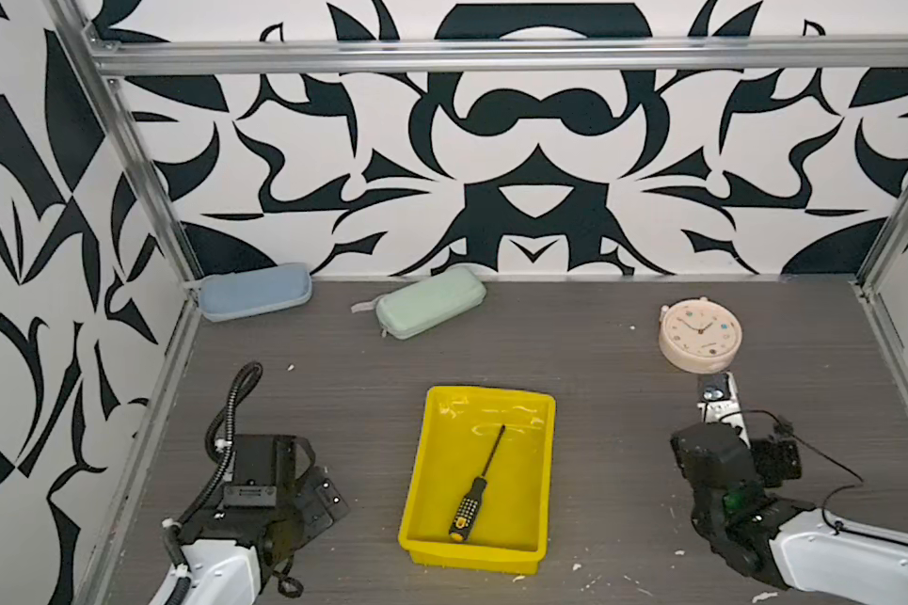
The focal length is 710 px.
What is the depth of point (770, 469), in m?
0.81
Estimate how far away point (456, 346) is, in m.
1.17
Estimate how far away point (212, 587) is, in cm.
54.5
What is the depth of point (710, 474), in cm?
69.4
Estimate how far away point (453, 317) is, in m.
1.18
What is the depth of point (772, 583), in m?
0.66
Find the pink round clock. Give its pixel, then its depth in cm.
(698, 335), 112.3 cm
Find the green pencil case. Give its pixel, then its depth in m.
(410, 310), 1.167 m
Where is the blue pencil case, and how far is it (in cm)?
(229, 296), 118.8 cm
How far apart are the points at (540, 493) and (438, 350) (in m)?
0.35
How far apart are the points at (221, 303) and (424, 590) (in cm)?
59.8
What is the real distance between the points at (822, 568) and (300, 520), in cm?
52.0
